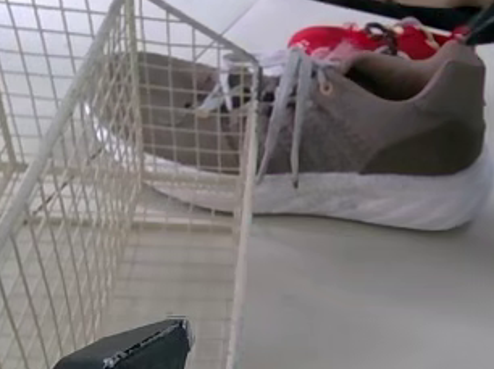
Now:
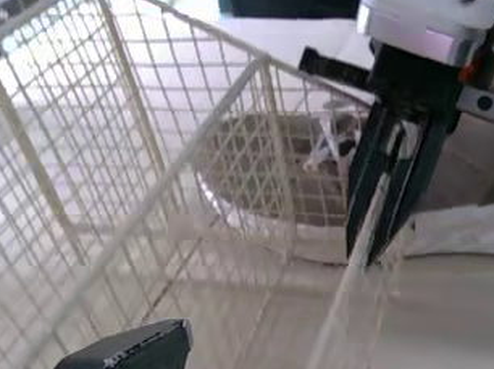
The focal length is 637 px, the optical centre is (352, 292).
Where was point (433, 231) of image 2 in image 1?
[314, 192]
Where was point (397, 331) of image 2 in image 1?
[269, 280]
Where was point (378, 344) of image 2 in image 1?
[249, 290]
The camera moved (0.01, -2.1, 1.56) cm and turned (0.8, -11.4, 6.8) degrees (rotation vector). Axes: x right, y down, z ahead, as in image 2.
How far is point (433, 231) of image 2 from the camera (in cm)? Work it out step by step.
Match in image 1: (314, 192)
Lens distortion: small
With the camera's turn undone = (314, 192) rotated by (-0.8, 11.4, -6.8) degrees = (430, 198)
Shift in y = 198 - 231 = -33 px
Pixels from centre = 198 - 292 = -94 px
Depth = (focal length * move down - pixels from centre * move ahead) / shift = (637 * (-2.1) - (-94) * 1.56) / (-33) = (-1337.7 - (-146.64)) / (-33) = -1191.06 / (-33) = 36.1 cm
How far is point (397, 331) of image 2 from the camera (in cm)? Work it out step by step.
Match in image 1: (269, 280)
Lens distortion: small
With the camera's turn undone = (269, 280) rotated by (-0.8, 11.4, -6.8) degrees = (396, 291)
Shift in y = 291 - 331 = -40 px
Pixels from centre = 291 - 292 = -1 px
Depth = (focal length * move down - pixels from centre * move ahead) / shift = (637 * (-2.1) - (-1) * 1.56) / (-40) = (-1337.7 - (-1.56)) / (-40) = -1336.14 / (-40) = 33.4 cm
